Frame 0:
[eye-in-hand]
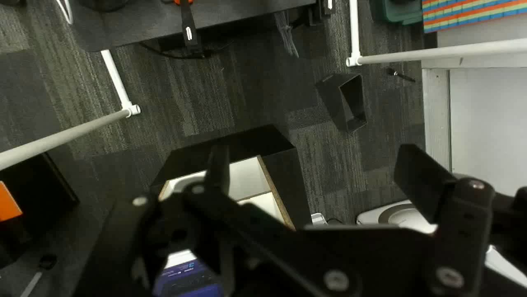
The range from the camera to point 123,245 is 0.086 m.
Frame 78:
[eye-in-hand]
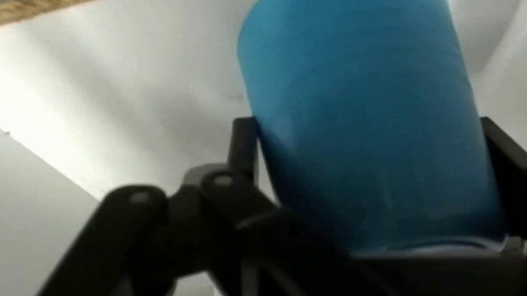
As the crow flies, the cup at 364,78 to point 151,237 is 0.066 m.
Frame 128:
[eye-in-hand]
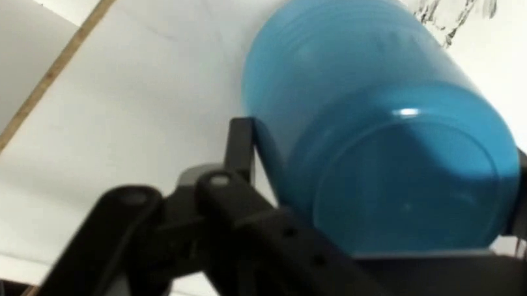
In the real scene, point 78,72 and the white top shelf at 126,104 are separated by 0.021 m, point to point.
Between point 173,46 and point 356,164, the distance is 0.088 m.
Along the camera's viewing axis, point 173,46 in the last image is 0.175 m out.
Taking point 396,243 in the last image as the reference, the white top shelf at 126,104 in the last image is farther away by 0.050 m.
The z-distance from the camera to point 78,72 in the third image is 0.170 m.
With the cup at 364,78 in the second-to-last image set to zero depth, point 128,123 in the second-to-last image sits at 0.065 m.
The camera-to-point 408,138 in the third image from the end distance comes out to 1.334 m.
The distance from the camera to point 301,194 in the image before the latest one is 0.130 m.
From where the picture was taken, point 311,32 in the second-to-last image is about 0.131 m away.
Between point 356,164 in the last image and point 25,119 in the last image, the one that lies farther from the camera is point 25,119 in the last image.
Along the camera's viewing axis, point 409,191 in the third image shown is 0.127 m out.
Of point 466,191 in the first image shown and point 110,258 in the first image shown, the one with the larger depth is point 466,191 in the first image shown.
